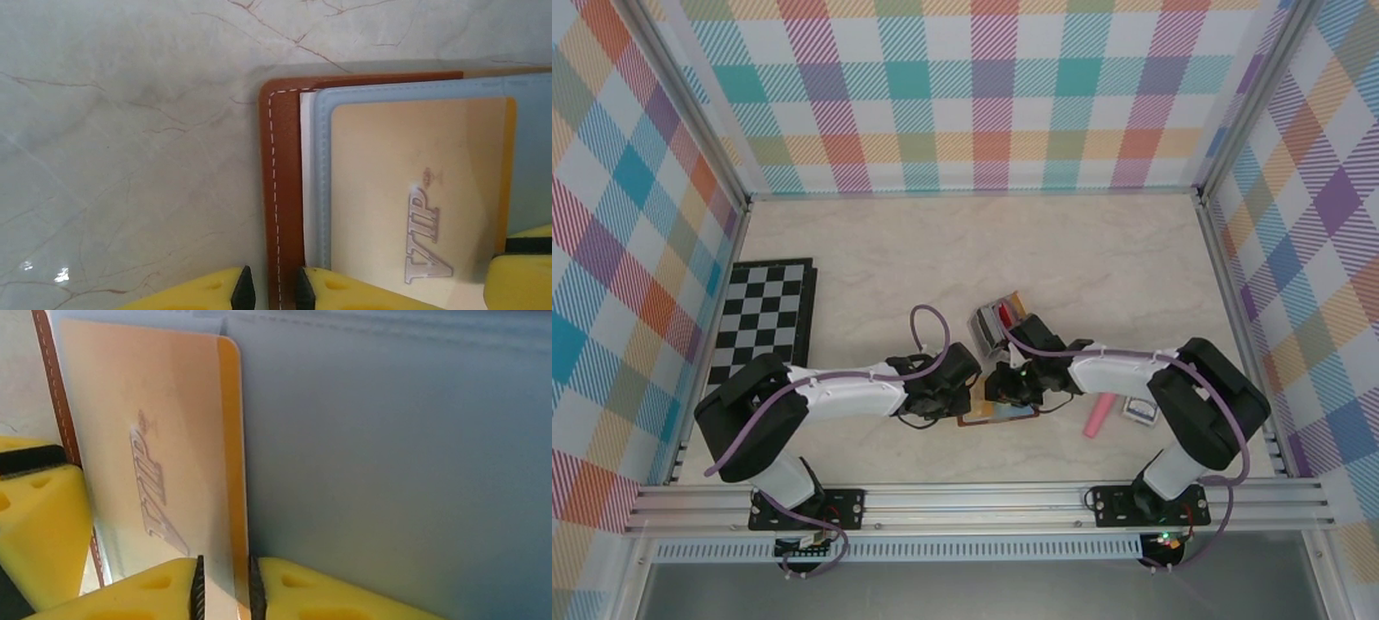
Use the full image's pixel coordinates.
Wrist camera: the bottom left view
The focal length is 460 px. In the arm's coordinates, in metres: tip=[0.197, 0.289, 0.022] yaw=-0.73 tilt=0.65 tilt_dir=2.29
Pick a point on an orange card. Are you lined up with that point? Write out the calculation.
Orange card: at (149, 432)
Where the gripper would land if lowered straight down: (230, 574)
Error right in the picture ≈ -0.023 m
Error up in the picture ≈ 0.027 m
Picture right, in the arm's axes = (cos(yaw), sin(yaw)) = (cos(-0.73), sin(-0.73)) = (0.745, -0.667)
Picture up, in the arm's axes = (-sin(yaw), cos(yaw)) = (0.667, 0.745)
Move = error right × picture right + error up × picture up = -0.023 × (0.745, -0.667) + 0.027 × (0.667, 0.745) = (0.001, 0.035) m
Goal = tip + move = (0.197, 0.289) + (0.001, 0.035) = (0.198, 0.324) m
Distance to move = √(0.001² + 0.035²) = 0.035 m
Lined up (within 0.02 m)? 0.035 ≥ 0.02, so no
